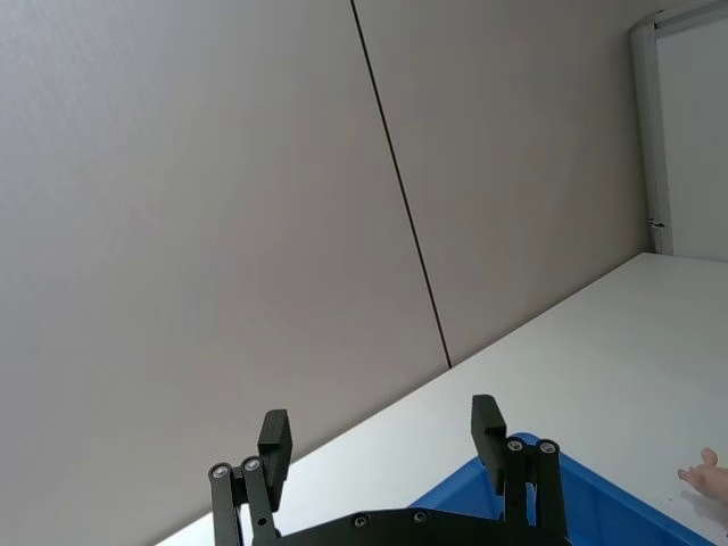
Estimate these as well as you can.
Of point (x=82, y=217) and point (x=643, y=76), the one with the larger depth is point (x=643, y=76).
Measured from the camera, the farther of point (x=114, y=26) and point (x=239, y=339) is point (x=239, y=339).
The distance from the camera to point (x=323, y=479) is 0.468 m.
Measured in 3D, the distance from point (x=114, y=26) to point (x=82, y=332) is 0.270 m.
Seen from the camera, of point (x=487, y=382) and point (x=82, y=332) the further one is point (x=487, y=382).
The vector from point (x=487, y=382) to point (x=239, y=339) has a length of 0.298 m.
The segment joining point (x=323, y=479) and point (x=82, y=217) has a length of 0.344 m.
